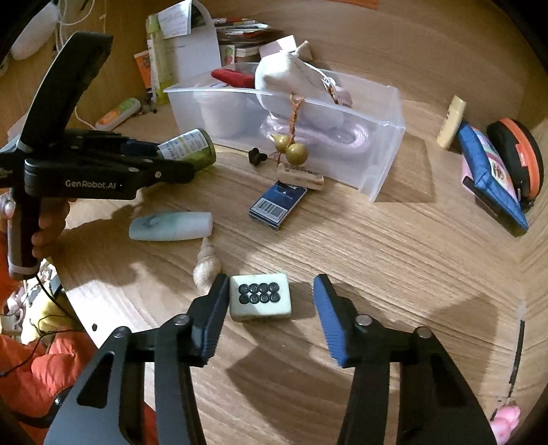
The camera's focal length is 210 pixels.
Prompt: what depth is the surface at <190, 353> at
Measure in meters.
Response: 0.061m

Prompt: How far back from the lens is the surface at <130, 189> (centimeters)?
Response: 10.8cm

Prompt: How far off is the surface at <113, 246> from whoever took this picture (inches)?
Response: 5.9in

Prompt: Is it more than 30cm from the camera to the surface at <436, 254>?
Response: no

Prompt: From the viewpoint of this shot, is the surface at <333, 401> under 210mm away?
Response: yes

